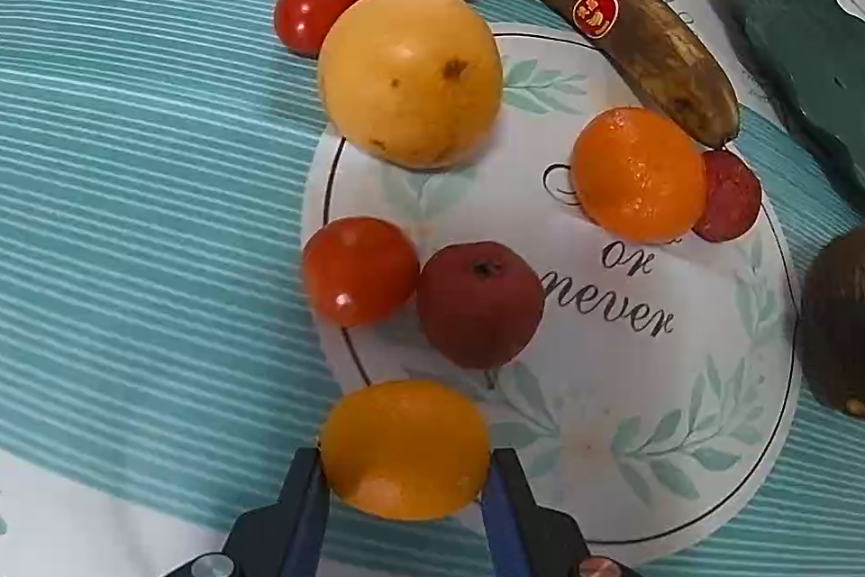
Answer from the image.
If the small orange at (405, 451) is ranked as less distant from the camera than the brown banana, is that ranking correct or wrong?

correct

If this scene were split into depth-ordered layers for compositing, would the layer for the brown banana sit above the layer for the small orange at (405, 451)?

no

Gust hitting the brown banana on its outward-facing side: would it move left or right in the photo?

left

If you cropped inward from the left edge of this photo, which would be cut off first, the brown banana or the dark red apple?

the dark red apple

